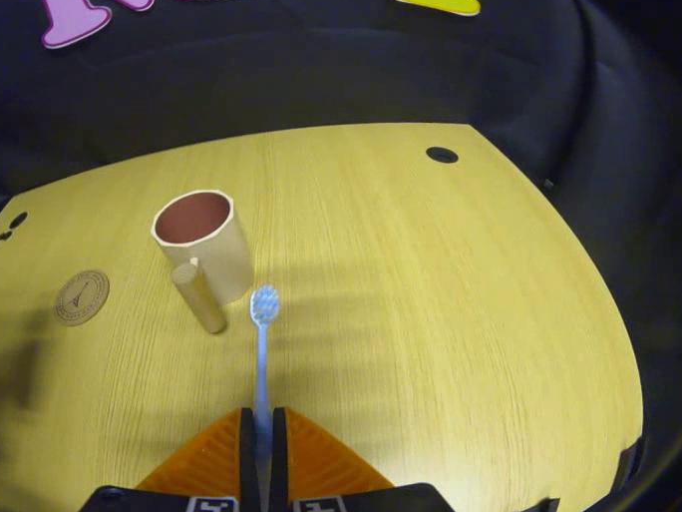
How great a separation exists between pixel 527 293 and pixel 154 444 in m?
0.420

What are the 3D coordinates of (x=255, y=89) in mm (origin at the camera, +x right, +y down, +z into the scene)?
(-122, -320, 458)

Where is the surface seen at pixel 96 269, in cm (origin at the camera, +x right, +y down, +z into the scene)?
(-32.2, 1.7, 33.7)

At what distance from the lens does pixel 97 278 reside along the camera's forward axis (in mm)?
326

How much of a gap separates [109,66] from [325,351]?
54.8 cm

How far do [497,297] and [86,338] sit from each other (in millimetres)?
462

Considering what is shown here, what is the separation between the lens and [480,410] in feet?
0.776

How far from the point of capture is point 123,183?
48.0 cm

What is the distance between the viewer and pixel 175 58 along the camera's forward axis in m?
0.353

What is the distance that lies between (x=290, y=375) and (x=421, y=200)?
30.4 centimetres

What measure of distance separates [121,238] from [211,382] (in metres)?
0.288

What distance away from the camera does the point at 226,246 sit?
0.262 metres

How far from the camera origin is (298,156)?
0.506m

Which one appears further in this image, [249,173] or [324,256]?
[249,173]

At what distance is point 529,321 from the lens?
11.77 inches

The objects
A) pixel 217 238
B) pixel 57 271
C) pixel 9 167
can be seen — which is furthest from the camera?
pixel 9 167

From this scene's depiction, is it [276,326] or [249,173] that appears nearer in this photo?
[276,326]

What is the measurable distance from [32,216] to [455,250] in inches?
29.99

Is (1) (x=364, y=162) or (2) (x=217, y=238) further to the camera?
(1) (x=364, y=162)

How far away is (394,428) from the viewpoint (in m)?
0.227

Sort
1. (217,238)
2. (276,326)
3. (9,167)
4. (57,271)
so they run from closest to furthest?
(217,238) → (276,326) → (57,271) → (9,167)

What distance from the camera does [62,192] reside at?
0.474 m

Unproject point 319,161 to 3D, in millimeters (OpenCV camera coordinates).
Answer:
(-28, -171, 494)
